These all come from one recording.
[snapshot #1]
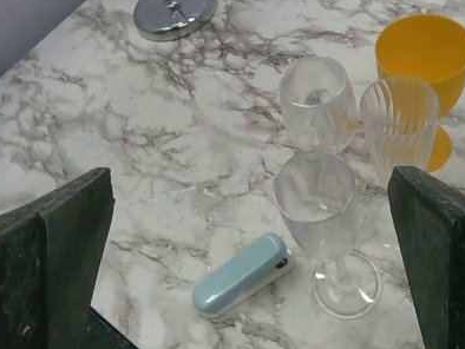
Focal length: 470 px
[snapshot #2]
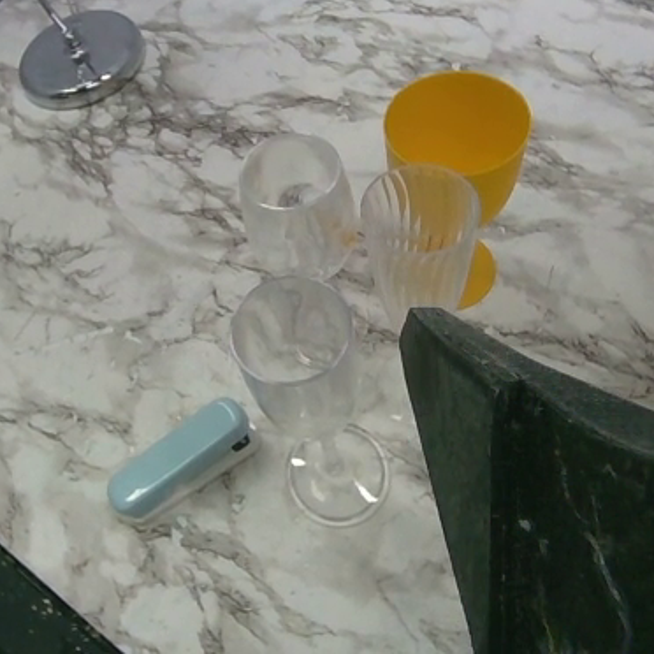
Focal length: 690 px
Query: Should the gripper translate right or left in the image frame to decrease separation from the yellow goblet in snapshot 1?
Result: right
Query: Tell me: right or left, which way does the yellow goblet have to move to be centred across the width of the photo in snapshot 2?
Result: left
